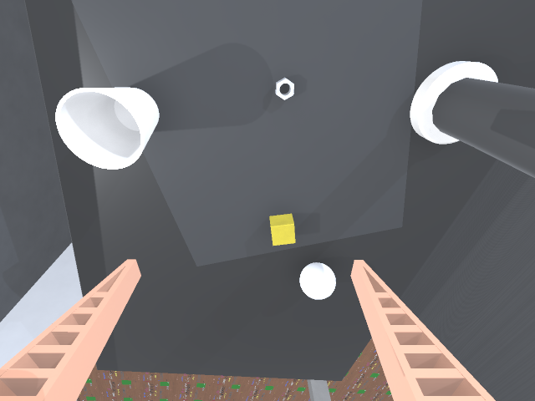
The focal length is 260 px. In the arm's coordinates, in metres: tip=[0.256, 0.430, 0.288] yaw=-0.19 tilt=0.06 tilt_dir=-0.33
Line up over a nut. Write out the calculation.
Nut: at (288, 93)
Going straight down, the gripper lands at: (247, 133)
Offset right in the image ≈ 0.047 m
Offset up in the image ≈ 0.047 m
Image right, in the arm's axes = (cos(yaw), sin(yaw)) = (cos(-0.19), sin(-0.19)) = (0.982, -0.189)
Image up, in the arm's axes = (-sin(yaw), cos(yaw)) = (0.189, 0.982)
Move = offset right × image right + offset up × image up = 0.047 × (0.982, -0.189) + 0.047 × (0.189, 0.982) = (0.055, 0.037) m
Goal = tip + move = (0.256, 0.430) + (0.055, 0.037) = (0.311, 0.467) m
Length of the move = √(0.055² + 0.037²) = 0.066 m
Already lined up (within 0.02 m)? 0.066 ≥ 0.02, so no
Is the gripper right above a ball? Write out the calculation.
Ball: at (318, 281)
Going straight down, the gripper lands at: (247, 133)
Offset right in the image ≈ 0.098 m
Offset up in the image ≈ -0.210 m
Image right, in the arm's axes = (cos(yaw), sin(yaw)) = (cos(-0.19), sin(-0.19)) = (0.982, -0.189)
Image up, in the arm's axes = (-sin(yaw), cos(yaw)) = (0.189, 0.982)
Move = offset right × image right + offset up × image up = 0.098 × (0.982, -0.189) + (-0.210) × (0.189, 0.982) = (0.057, -0.225) m
Goal = tip + move = (0.256, 0.430) + (0.057, -0.225) = (0.313, 0.205) m
Length of the move = √(0.057² + (-0.225)²) = 0.232 m
Lined up (within 0.02 m)? 0.232 ≥ 0.02, so no
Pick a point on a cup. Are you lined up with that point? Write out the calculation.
Cup: at (107, 124)
Going straight down, the gripper lands at: (247, 133)
Offset right in the image ≈ -0.148 m
Offset up in the image ≈ 0.018 m
Image right, in the arm's axes = (cos(yaw), sin(yaw)) = (cos(-0.19), sin(-0.19)) = (0.982, -0.189)
Image up, in the arm's axes = (-sin(yaw), cos(yaw)) = (0.189, 0.982)
Move = offset right × image right + offset up × image up = -0.148 × (0.982, -0.189) + 0.018 × (0.189, 0.982) = (-0.142, 0.046) m
Goal = tip + move = (0.256, 0.430) + (-0.142, 0.046) = (0.114, 0.476) m
Length of the move = √((-0.142)² + 0.046²) = 0.149 m
Lined up (within 0.02 m)? 0.149 ≥ 0.02, so no
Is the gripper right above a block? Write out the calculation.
Block: at (282, 229)
Going straight down, the gripper lands at: (247, 133)
Offset right in the image ≈ 0.045 m
Offset up in the image ≈ -0.127 m
Image right, in the arm's axes = (cos(yaw), sin(yaw)) = (cos(-0.19), sin(-0.19)) = (0.982, -0.189)
Image up, in the arm's axes = (-sin(yaw), cos(yaw)) = (0.189, 0.982)
Move = offset right × image right + offset up × image up = 0.045 × (0.982, -0.189) + (-0.127) × (0.189, 0.982) = (0.020, -0.133) m
Goal = tip + move = (0.256, 0.430) + (0.020, -0.133) = (0.276, 0.297) m
Length of the move = √(0.020² + (-0.133)²) = 0.134 m
Lined up (within 0.02 m)? 0.134 ≥ 0.02, so no
